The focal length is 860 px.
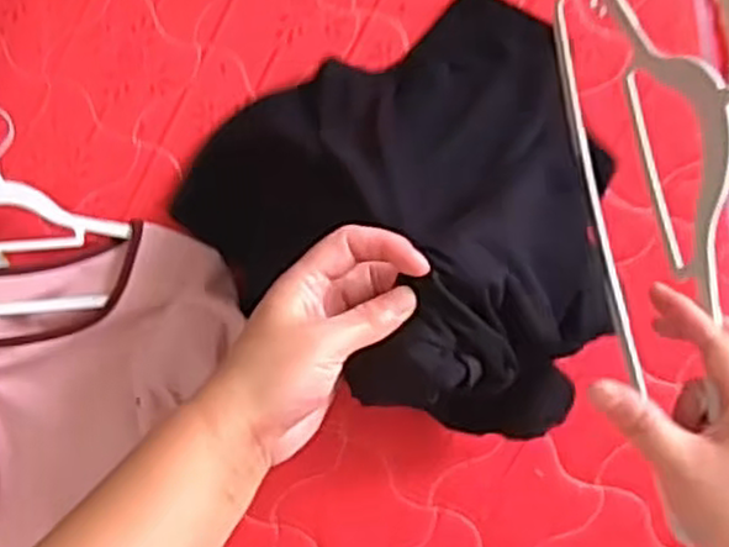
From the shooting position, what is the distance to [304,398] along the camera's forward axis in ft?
1.375

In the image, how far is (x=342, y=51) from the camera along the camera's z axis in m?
0.828

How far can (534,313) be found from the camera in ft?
1.658

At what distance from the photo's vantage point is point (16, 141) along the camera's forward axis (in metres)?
0.795

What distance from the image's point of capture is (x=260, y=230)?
0.792 m

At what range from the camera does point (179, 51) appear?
0.822m

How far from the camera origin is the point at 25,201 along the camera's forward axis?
2.564 ft

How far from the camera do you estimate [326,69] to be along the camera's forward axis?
78.7 cm

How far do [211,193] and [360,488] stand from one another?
31.7 centimetres

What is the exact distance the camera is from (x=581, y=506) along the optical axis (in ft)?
2.757

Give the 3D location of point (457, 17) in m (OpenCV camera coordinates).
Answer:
(0.075, -0.236, 0.838)

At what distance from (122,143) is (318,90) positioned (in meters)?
0.202

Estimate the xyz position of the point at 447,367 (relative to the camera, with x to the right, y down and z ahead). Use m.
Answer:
(0.036, 0.047, 0.443)

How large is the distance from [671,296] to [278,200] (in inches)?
15.03

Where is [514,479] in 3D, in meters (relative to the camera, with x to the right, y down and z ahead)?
(0.129, 0.191, 0.840)
